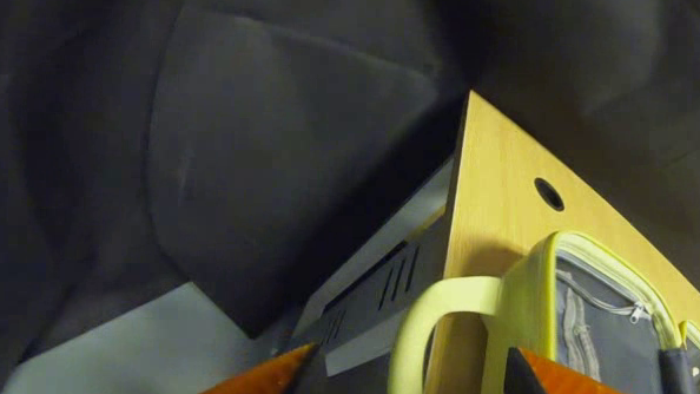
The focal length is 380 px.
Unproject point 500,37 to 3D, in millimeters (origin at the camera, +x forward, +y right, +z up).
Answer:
(445, 196, 253)

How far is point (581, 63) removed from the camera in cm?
40.7

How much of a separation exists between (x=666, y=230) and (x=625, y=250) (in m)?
0.160

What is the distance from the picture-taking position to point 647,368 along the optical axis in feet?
0.716

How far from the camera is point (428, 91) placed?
0.565m

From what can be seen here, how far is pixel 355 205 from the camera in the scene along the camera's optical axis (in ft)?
2.312

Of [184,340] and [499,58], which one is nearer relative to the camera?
[499,58]

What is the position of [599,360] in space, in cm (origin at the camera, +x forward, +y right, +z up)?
(21.1, 18.0, -14.1)

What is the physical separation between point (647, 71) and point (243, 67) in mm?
534

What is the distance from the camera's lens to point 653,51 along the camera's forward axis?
330 mm

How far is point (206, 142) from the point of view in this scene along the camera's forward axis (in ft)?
1.689

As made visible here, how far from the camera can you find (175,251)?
2.117 feet

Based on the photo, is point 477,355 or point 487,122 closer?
point 477,355

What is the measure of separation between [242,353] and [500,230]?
2.226 ft

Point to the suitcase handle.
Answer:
(409, 383)

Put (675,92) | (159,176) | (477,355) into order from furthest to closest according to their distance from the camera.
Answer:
(159,176)
(675,92)
(477,355)

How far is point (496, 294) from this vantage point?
199mm

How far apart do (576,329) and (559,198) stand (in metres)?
0.279
